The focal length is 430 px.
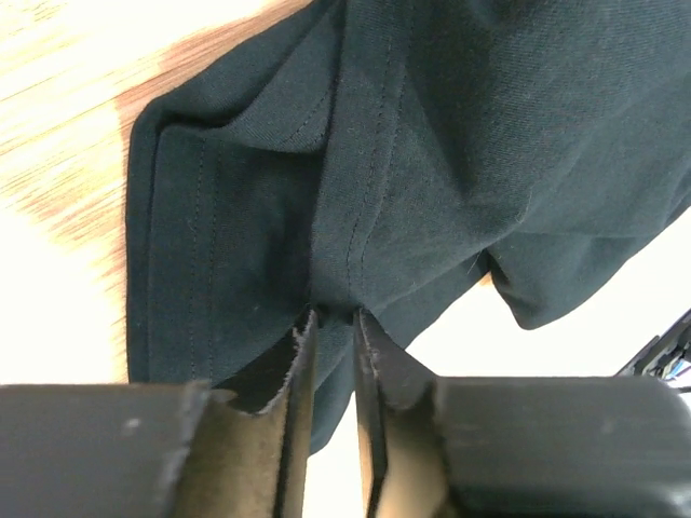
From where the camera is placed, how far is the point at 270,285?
0.150 metres

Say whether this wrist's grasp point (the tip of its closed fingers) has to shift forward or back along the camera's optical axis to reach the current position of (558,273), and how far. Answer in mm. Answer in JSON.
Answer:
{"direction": "forward", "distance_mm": 60}

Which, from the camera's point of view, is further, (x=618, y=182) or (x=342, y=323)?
(x=618, y=182)

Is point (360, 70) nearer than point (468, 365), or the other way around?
point (360, 70)

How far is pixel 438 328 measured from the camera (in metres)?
0.243

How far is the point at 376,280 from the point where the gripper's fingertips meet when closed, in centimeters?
1.9

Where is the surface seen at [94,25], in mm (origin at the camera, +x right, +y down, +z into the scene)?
(-63, -59, 105)

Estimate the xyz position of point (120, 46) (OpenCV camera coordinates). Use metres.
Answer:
(-0.059, -0.056, 0.110)

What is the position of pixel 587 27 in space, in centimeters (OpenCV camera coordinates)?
(5.2, -5.0, 9.0)

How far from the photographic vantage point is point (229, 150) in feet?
0.425

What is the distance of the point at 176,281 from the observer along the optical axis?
0.138 meters

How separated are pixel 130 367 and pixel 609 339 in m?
0.422

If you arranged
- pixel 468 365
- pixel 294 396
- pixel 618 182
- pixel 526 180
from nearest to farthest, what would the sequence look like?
1. pixel 294 396
2. pixel 526 180
3. pixel 618 182
4. pixel 468 365

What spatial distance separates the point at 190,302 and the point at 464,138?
0.330 ft

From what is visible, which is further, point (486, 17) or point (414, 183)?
point (414, 183)

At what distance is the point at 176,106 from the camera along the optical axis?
0.117 meters

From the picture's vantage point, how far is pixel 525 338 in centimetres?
30.8

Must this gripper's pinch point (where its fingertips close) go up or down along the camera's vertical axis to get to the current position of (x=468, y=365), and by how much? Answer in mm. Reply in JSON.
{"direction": "down", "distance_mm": 51}

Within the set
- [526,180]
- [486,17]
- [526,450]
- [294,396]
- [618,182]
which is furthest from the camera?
[618,182]

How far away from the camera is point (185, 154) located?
0.410 ft

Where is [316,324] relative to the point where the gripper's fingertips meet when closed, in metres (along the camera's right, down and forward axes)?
(-0.006, 0.003, -0.009)

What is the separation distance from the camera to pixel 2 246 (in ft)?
0.379

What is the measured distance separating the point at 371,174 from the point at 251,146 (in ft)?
0.119

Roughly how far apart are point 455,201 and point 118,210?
10.2 centimetres

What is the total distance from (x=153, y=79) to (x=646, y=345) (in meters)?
0.560

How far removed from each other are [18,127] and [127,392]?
0.354 feet

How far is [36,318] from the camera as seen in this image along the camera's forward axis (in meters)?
0.128
